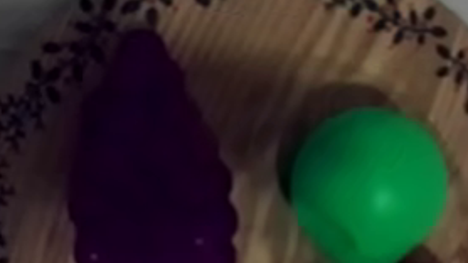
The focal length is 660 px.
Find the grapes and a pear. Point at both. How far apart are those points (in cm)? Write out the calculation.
Grapes: pixel (152, 189), depth ≈ 22.9 cm
Pear: pixel (366, 186), depth ≈ 24.3 cm
Gap in the image plane ≈ 7.8 cm
Depth gap = 24.3 - 22.9 = 1.4 cm
Straight-line distance = √(gap in the image plane² + depth gap²) = √(7.8² + 1.4²) = 7.9 cm
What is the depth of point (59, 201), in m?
0.26
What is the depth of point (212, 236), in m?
0.23
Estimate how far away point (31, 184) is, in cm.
25.6
